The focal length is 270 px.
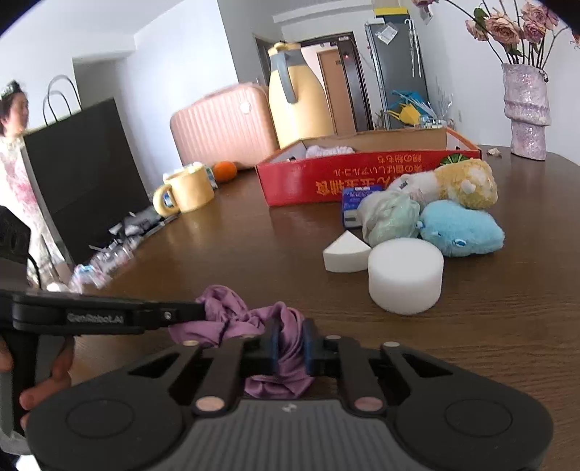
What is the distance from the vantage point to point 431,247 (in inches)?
7.44

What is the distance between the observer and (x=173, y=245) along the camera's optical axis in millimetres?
399

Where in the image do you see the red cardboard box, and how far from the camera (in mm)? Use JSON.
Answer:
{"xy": [326, 178], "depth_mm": 366}

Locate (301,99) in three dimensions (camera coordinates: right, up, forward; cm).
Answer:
(2.3, 35.6, 52.6)

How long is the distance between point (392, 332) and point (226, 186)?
0.563 metres

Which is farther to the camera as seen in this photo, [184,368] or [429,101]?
[429,101]

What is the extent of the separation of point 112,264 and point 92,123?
1.169 ft

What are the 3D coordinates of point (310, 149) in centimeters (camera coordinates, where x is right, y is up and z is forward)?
(4.0, 23.0, 53.0)

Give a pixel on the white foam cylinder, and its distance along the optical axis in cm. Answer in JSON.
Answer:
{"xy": [406, 275], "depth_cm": 17.1}

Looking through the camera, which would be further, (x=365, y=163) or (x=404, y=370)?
(x=365, y=163)

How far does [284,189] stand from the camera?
39.5 centimetres

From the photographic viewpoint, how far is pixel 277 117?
0.579m

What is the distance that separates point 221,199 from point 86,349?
1.294 ft

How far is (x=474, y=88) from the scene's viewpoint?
42.14 inches

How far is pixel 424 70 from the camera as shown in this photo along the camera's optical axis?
215.1 cm

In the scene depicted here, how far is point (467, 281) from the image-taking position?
0.191 meters

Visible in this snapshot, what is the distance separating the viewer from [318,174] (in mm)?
365

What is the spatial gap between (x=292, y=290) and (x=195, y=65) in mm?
3262

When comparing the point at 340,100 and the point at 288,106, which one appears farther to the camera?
the point at 340,100
